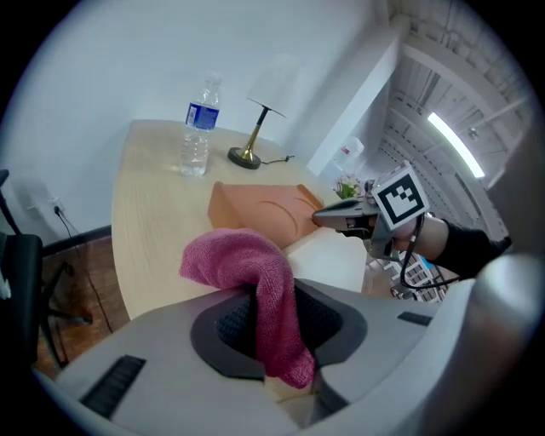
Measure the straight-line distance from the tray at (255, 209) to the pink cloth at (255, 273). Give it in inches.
approx. 5.0 in
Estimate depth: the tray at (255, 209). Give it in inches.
approx. 7.9 in
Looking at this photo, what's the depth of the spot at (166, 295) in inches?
approx. 4.6 in
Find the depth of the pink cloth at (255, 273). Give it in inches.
approx. 3.5 in
